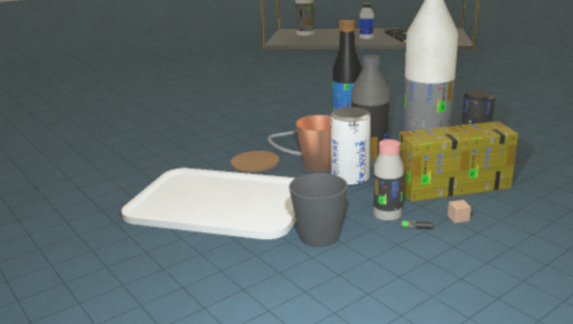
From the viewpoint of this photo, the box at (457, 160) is 88.7 cm away.
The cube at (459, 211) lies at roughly 82.6 cm from the camera.
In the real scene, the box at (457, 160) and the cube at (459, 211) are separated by 9.9 cm, point to point.
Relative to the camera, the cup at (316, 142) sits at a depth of 99.6 cm.
